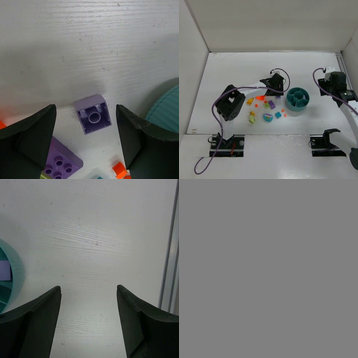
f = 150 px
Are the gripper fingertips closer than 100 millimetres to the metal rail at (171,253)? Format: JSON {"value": false}
